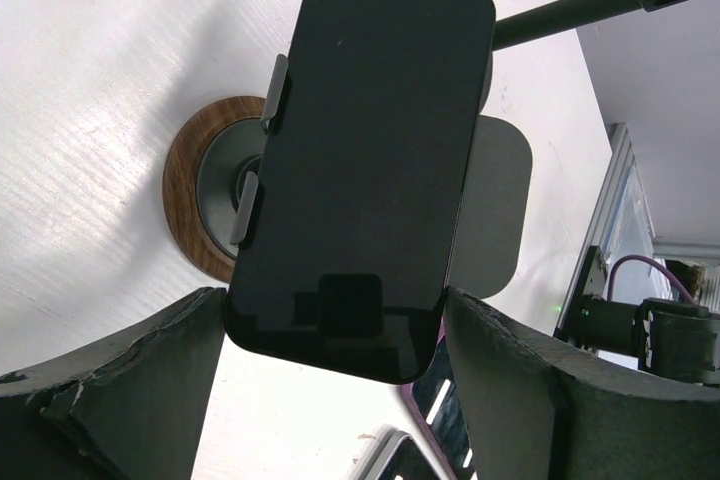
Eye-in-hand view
(1) What's the z-distance of the black phone at x=335, y=307 from the camera (centimetres)? Leave out the unit.
Solution: 14.4
(2) Is the black phone at x=335, y=307 left or right of the gripper, and by how much (centimetres)? Leave out the unit. Positive means right.
Solution: +0.1
